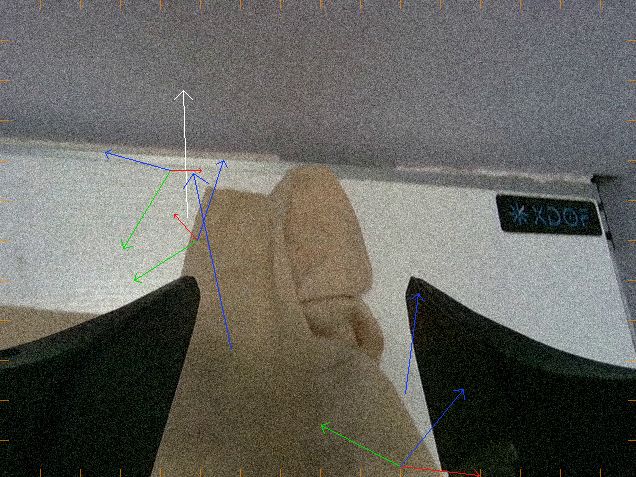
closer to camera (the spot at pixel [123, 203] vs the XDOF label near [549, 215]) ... The spot at pixel [123, 203]
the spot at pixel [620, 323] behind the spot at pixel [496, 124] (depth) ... 5.8 centimetres
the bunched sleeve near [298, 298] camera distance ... 25.7 centimetres
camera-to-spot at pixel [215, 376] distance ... 22.9 centimetres
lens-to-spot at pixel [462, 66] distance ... 20.7 centimetres
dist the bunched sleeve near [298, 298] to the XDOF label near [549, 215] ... 23.7 centimetres
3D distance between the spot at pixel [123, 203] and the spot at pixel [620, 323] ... 40.0 centimetres
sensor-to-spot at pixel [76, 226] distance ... 23.2 centimetres
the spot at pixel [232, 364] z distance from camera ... 23.3 centimetres
